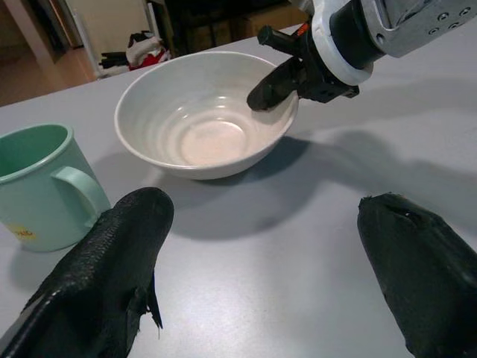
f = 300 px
The mug seen at (54, 199) is the target. Which way does the bowl seen at (184, 118) have to move in the image to reach it, right or left? -> Left
Ignoring left and right, is the mug seen at (54, 199) up or down from the bowl seen at (184, 118) in the picture? -> Down
Does the bowl seen at (184, 118) span less than 5 in in width? -> No
to bring the mug seen at (54, 199) to the bowl seen at (184, 118), closer to camera or farther from camera? -> Farther
